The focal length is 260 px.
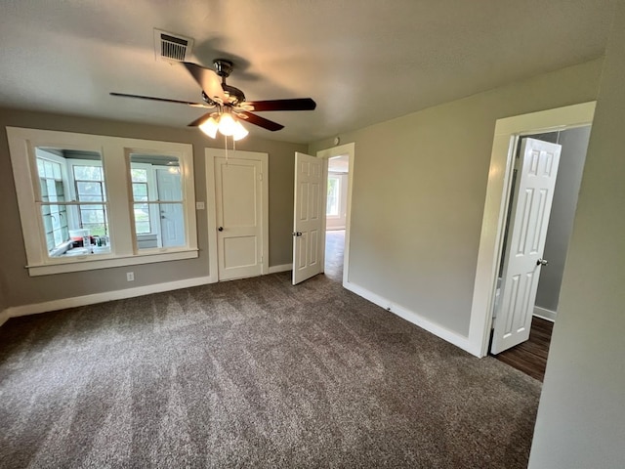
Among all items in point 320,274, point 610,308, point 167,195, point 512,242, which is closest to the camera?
point 610,308

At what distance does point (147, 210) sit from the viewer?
3693 mm

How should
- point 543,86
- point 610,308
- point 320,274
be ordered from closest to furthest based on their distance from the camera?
point 610,308, point 543,86, point 320,274

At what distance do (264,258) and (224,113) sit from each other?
2933 mm

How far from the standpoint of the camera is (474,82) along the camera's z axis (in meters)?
1.97

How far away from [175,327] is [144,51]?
7.99ft

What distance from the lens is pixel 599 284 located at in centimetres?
63

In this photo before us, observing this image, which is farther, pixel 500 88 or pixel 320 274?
pixel 320 274

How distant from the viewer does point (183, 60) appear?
5.44 feet

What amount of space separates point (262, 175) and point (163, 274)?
206 cm

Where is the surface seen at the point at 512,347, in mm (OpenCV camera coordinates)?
(1920, 1084, 2520)

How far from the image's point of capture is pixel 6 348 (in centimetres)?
237

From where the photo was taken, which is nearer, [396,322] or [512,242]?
[512,242]

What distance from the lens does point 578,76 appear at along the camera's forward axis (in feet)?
5.49

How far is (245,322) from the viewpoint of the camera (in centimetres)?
288

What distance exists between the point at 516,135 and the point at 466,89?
0.53 meters

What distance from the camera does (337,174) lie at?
9805 millimetres

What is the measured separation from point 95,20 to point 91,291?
3.15m

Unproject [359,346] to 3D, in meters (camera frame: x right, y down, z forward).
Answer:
(0.45, 1.06, 2.48)

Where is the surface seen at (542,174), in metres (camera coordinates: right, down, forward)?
(2.00, -0.52, 2.28)

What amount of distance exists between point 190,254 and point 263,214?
1250mm

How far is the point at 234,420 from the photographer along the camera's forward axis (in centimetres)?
166

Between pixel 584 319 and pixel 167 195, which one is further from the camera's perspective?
pixel 167 195
